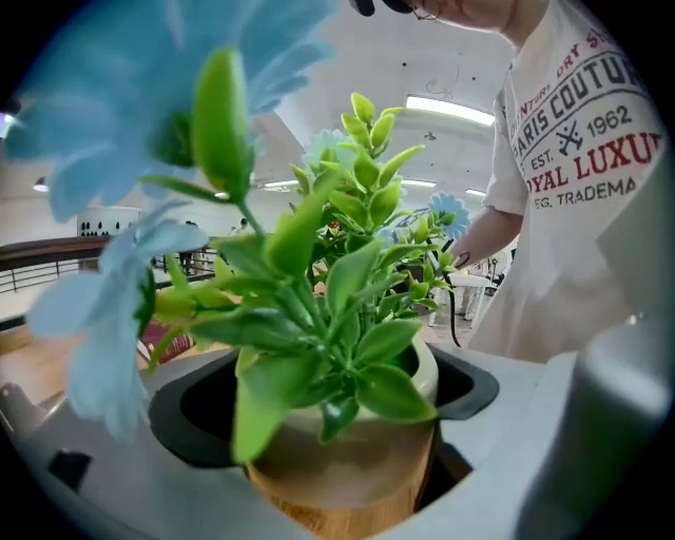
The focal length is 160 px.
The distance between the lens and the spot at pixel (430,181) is 3.93 m.
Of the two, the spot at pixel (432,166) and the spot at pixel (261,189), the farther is the spot at pixel (261,189).
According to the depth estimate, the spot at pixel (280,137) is 1.30 m from the camera.
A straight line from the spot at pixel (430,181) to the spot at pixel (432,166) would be 0.81 m long.
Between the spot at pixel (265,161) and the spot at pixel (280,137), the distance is 2.85 m.
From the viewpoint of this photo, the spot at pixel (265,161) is 3.43 m away.
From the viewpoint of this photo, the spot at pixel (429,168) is 3.32 m away.
